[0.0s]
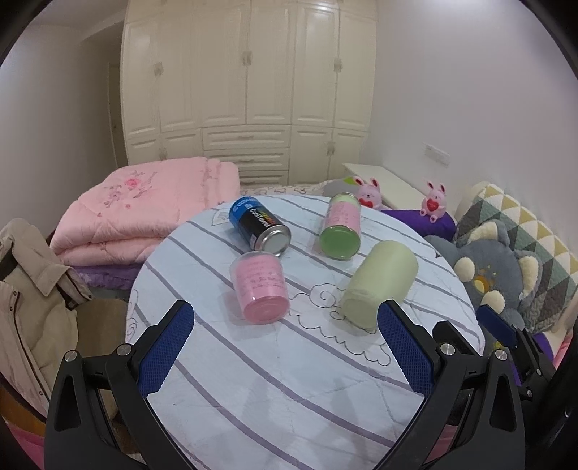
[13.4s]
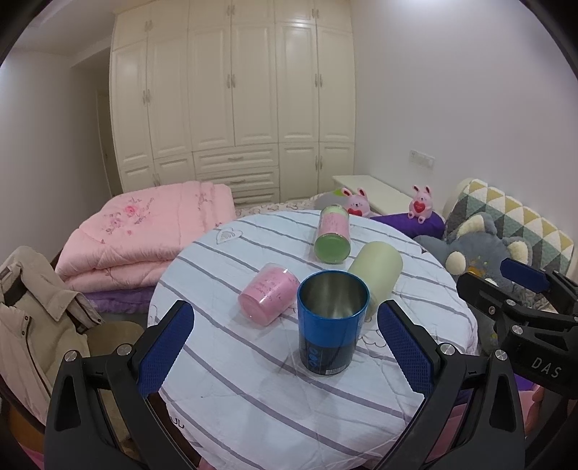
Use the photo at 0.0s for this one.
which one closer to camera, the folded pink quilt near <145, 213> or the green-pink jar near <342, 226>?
Looks like the green-pink jar.
